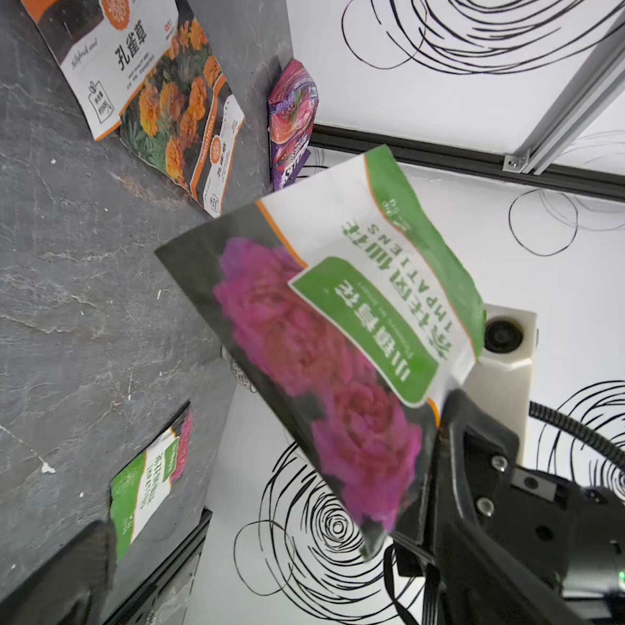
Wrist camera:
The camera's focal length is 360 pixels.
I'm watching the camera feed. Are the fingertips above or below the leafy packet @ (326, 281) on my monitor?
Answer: below
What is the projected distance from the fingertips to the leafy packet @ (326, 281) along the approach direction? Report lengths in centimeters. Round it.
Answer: 5 cm
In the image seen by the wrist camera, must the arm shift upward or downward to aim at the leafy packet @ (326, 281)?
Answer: up
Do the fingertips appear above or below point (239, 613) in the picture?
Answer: above
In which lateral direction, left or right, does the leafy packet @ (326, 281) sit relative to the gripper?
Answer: right
